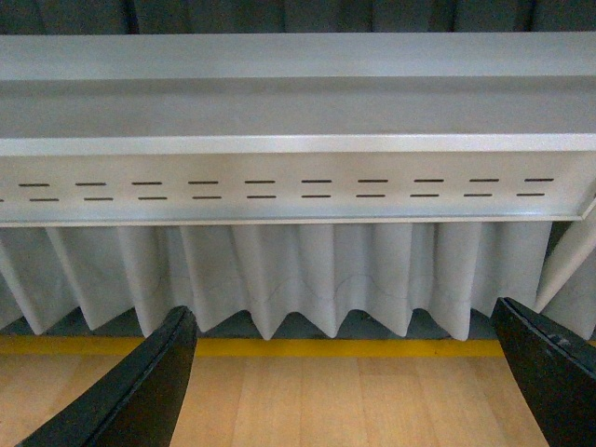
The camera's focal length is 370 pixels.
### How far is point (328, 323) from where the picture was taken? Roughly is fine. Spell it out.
seventy-three centimetres

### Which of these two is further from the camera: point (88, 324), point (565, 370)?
point (88, 324)

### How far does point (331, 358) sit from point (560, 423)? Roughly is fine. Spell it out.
seventy-four centimetres

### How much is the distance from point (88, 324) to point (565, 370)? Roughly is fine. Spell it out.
eighty-three centimetres

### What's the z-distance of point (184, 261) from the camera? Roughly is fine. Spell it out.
seventy-five centimetres

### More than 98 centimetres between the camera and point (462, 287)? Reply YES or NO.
NO

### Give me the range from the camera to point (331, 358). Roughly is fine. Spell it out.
seventy-eight centimetres

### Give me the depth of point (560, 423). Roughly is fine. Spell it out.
eight centimetres

